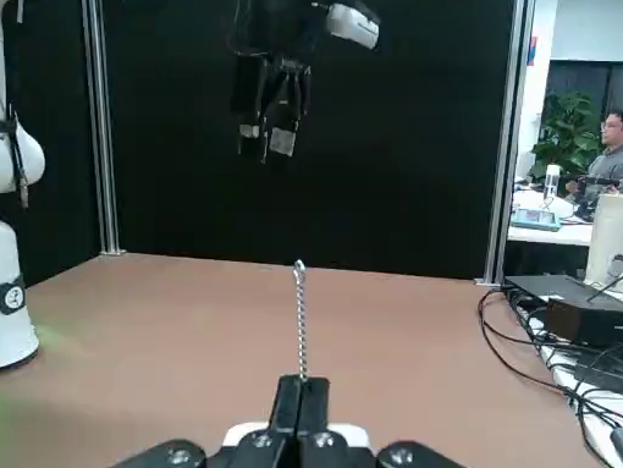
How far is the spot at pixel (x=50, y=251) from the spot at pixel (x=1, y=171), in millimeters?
539 mm
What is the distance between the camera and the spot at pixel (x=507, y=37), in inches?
47.5 in
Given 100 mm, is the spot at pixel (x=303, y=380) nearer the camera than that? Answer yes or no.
no
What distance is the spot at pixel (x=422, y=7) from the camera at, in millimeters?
1224 mm
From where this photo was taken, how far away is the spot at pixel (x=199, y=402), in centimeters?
75.0 cm
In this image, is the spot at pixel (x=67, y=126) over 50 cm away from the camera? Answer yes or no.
yes
